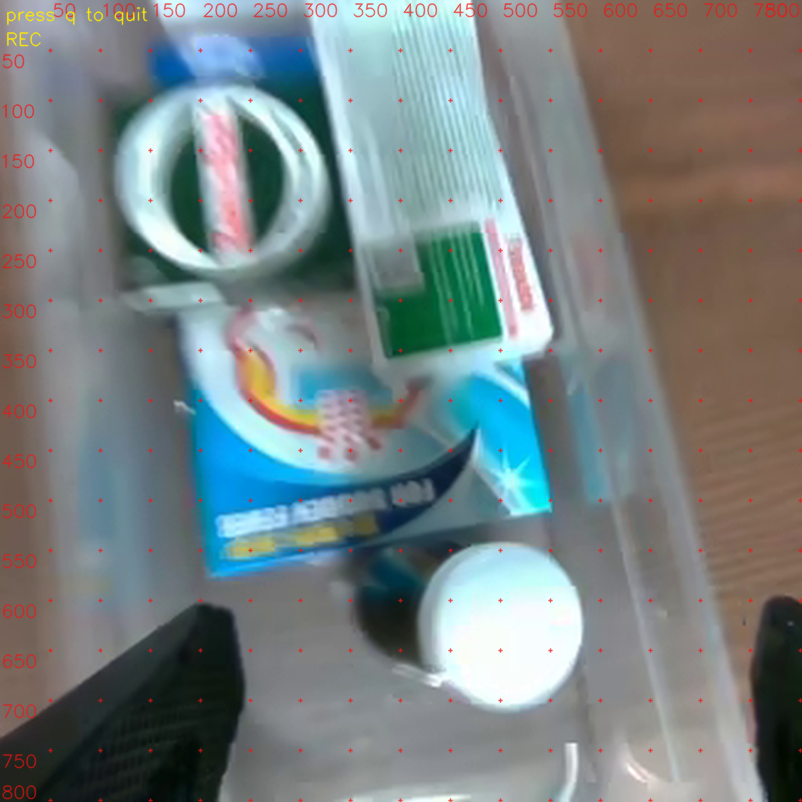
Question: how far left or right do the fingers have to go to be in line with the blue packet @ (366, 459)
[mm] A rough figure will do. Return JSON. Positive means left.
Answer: {"left_mm": 32}

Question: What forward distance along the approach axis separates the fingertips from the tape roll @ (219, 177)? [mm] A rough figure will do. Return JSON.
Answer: {"estimate_mm": 156}

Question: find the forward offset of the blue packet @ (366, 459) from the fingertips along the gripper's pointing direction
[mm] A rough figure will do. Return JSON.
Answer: {"estimate_mm": 129}

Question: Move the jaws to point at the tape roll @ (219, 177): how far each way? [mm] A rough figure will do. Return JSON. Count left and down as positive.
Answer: {"left_mm": 73, "down_mm": -20}

